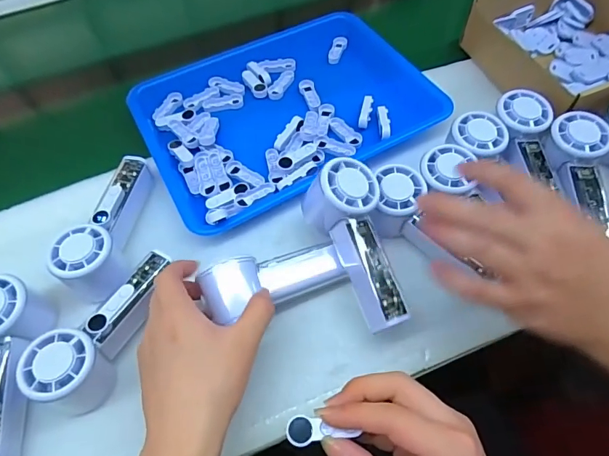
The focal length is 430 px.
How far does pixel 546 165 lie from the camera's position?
446 mm

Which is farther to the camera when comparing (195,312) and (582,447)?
(582,447)

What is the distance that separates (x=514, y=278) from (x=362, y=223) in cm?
13.8

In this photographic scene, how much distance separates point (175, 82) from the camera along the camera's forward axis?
0.566 m

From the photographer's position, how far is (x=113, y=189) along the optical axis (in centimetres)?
44.7

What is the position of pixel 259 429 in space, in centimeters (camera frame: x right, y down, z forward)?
(-3.7, 16.8, 35.8)

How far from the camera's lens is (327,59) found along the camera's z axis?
59.4 cm

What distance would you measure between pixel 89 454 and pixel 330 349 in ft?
0.729

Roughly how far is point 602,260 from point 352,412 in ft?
0.622

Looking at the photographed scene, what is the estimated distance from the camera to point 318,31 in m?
0.605

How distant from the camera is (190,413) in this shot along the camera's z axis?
286mm

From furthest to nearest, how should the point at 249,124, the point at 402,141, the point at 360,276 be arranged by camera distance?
the point at 249,124 → the point at 402,141 → the point at 360,276

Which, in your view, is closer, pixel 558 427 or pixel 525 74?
pixel 525 74

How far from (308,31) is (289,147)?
0.211 metres

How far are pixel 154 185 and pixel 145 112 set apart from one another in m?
0.108

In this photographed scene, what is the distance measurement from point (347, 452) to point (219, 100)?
0.440 meters

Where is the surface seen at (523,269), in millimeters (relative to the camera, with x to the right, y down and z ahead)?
(147, 28, 288)

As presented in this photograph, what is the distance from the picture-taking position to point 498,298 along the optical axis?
11.83 inches

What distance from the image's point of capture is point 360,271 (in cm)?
37.7

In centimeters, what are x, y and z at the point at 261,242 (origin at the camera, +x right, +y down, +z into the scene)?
(-4.8, 1.6, 47.4)

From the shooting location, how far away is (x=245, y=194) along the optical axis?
468mm

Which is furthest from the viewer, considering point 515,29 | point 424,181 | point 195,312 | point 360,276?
point 515,29

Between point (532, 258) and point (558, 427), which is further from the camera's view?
point (558, 427)
